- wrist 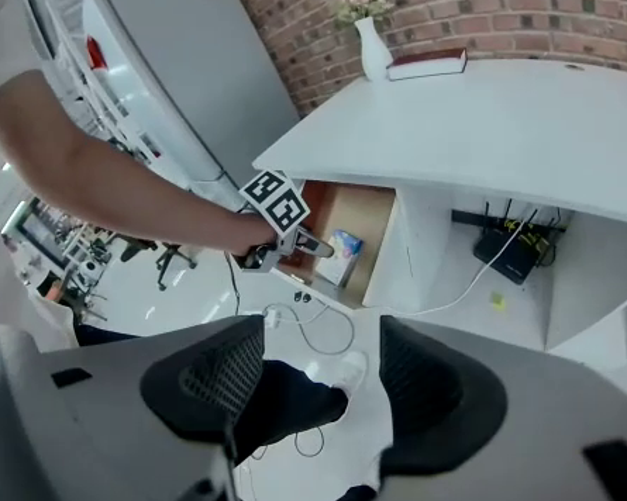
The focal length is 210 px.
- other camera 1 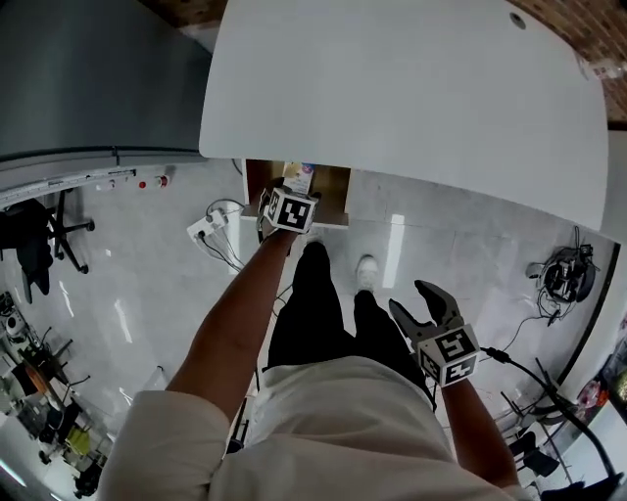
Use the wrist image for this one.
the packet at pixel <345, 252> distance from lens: 57.7 centimetres
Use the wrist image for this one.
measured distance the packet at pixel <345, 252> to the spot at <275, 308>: 78.5 centimetres
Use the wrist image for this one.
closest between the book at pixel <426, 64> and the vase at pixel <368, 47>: the book
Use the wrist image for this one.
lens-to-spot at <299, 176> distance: 43.6 centimetres
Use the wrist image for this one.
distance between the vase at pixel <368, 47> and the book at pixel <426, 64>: 21.6 centimetres
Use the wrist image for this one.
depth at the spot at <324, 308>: 110.1 centimetres
